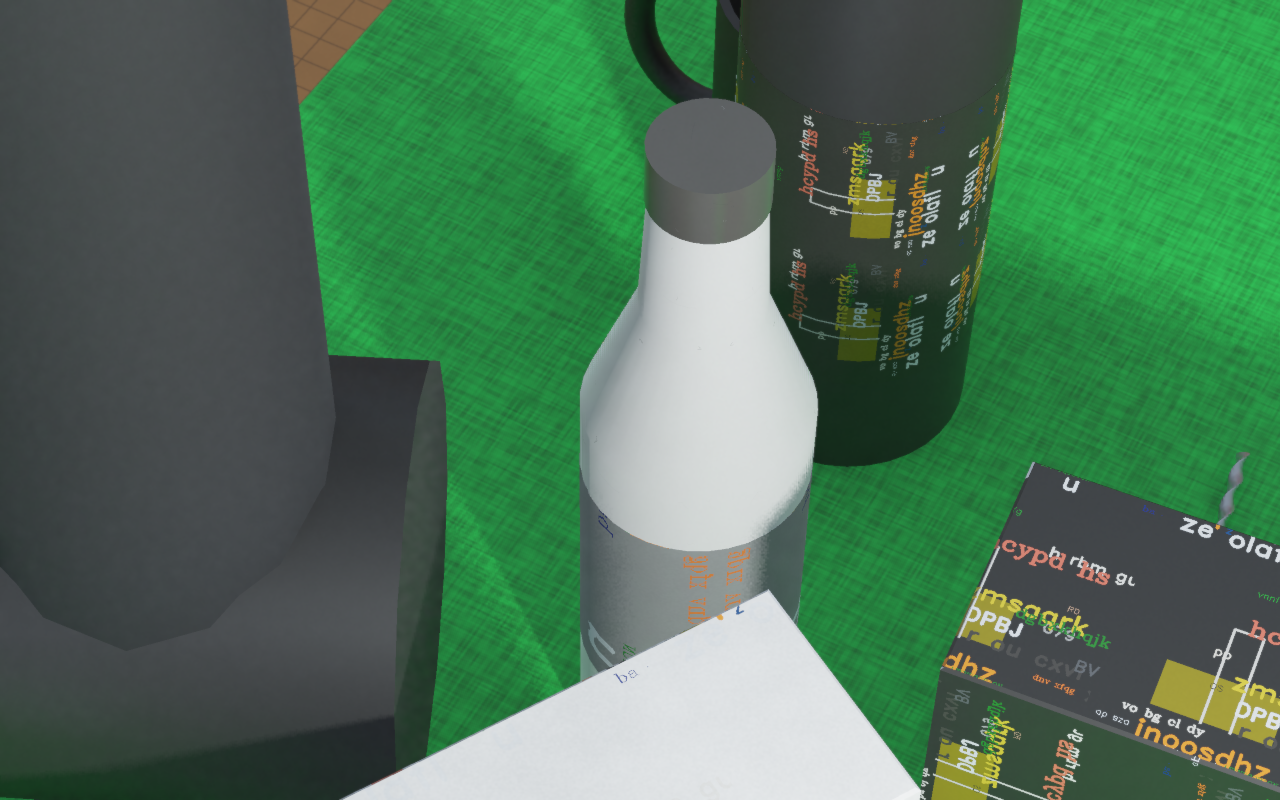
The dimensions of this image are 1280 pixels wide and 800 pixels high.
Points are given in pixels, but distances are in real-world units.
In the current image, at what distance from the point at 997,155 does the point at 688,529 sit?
0.546 feet

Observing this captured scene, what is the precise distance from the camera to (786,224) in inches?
33.15

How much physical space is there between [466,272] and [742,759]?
393 millimetres

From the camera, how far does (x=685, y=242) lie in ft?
2.26

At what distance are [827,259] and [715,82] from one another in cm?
11.4

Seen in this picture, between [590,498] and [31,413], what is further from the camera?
[590,498]

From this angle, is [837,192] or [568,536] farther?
[568,536]

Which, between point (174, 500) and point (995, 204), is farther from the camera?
point (995, 204)

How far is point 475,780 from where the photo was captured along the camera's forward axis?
23.24 inches

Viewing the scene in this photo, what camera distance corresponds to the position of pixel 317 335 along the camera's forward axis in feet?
1.94

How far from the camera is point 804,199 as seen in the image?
830mm

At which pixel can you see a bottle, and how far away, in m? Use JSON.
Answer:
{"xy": [694, 403], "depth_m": 0.722}

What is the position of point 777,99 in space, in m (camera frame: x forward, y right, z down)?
(0.809, 0.037, -0.081)

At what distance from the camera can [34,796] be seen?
25.56 inches

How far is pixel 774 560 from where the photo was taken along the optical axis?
77.0cm

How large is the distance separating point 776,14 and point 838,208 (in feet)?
0.21

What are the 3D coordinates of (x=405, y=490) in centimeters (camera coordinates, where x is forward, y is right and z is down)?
(61.4, -4.8, 1.9)

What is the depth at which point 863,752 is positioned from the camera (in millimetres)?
595
